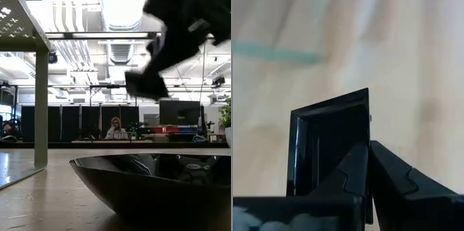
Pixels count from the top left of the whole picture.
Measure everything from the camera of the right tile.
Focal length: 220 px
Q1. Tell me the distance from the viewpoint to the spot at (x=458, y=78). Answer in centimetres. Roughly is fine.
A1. 26 cm.

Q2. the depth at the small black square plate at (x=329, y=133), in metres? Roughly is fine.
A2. 0.13 m.

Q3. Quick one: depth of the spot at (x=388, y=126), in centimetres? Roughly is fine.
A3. 23 cm.

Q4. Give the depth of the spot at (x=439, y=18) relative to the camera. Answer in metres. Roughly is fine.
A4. 0.30 m.

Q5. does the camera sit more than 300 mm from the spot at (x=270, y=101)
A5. No.

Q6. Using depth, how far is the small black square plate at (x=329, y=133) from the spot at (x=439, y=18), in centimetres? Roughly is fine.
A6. 26 cm.

